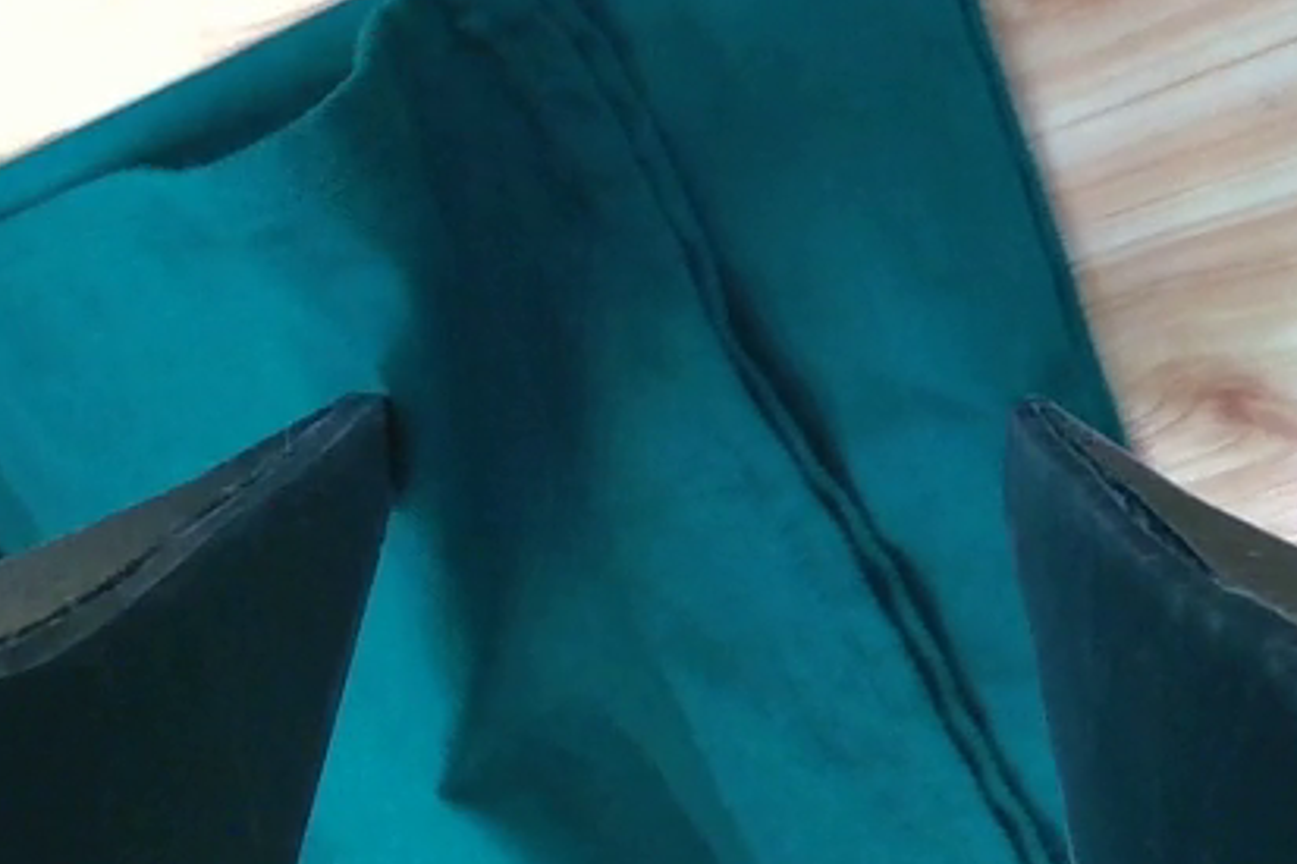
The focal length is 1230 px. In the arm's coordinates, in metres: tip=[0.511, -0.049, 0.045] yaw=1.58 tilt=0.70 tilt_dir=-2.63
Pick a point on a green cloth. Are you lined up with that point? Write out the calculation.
Green cloth: at (651, 186)
Spot straight below the gripper: (758, 376)
Error right in the image ≈ -0.016 m
Error up in the image ≈ 0.025 m
Image right, in the arm's axes = (cos(yaw), sin(yaw)) = (cos(1.58), sin(1.58)) = (-0.009, 1.000)
Image up, in the arm's axes = (-sin(yaw), cos(yaw)) = (-1.000, -0.009)
Move = error right · image right + error up · image up = -0.016 · (-0.009, 1.000) + 0.025 · (-1.000, -0.009) = (-0.025, -0.016) m
Target = tip + move = (0.511, -0.049) + (-0.025, -0.016) = (0.486, -0.065) m
Distance to move = √((-0.025)² + (-0.016)²) = 0.030 m
Lined up (within 0.02 m)? 0.030 ≥ 0.02, so no
